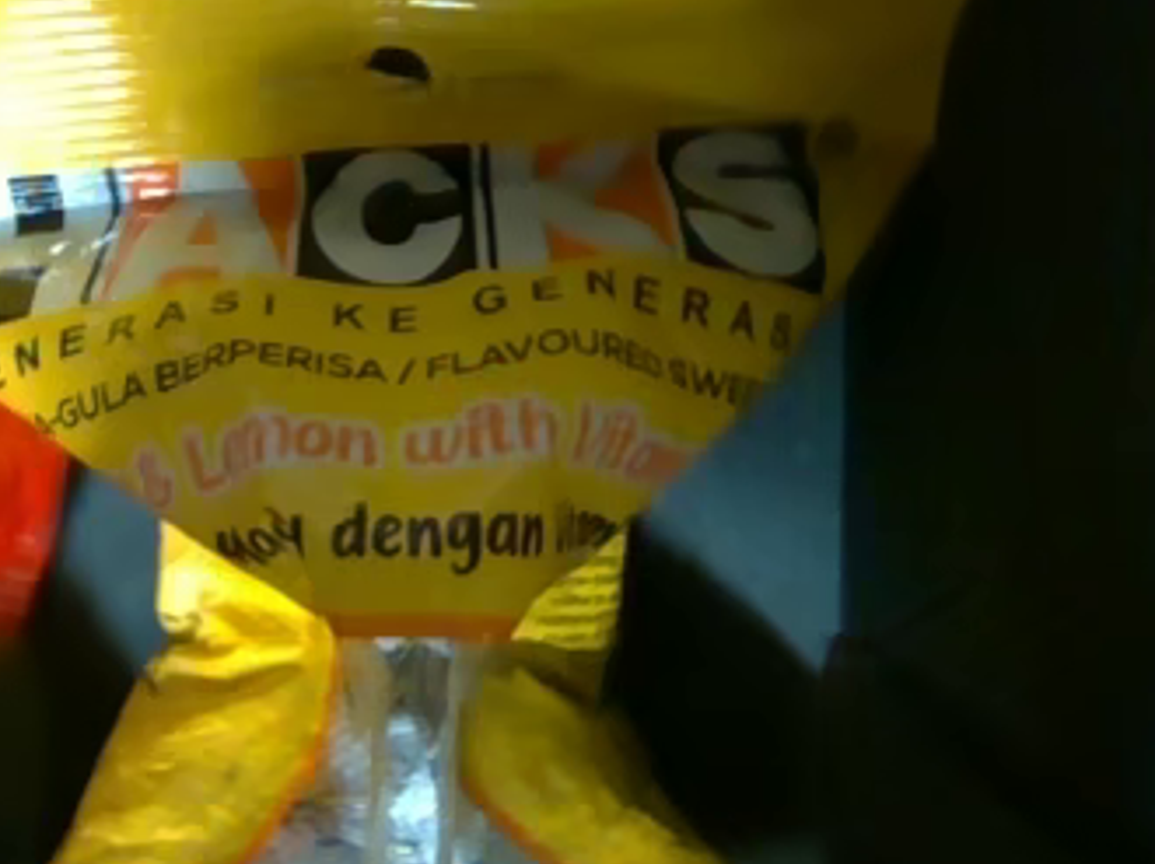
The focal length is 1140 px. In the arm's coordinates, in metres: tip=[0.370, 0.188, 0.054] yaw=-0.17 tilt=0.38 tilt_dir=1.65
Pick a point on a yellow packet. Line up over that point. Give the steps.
Yellow packet: at (376, 215)
Spot straight below the gripper: (429, 669)
Gap right in the image ≈ -0.008 m
Gap up in the image ≈ 0.043 m
Image right, in the arm's axes = (cos(yaw), sin(yaw)) = (cos(-0.17), sin(-0.17)) = (0.986, -0.169)
Image up, in the arm's axes = (-sin(yaw), cos(yaw)) = (0.169, 0.986)
Move = gap right · image right + gap up · image up = -0.008 · (0.986, -0.169) + 0.043 · (0.169, 0.986) = (-0.001, 0.044) m
Goal = tip + move = (0.370, 0.188) + (-0.001, 0.044) = (0.369, 0.232) m
Length of the move = √((-0.001)² + 0.044²) = 0.044 m
Lined up to begin with (within 0.02 m)? 0.044 ≥ 0.02, so no
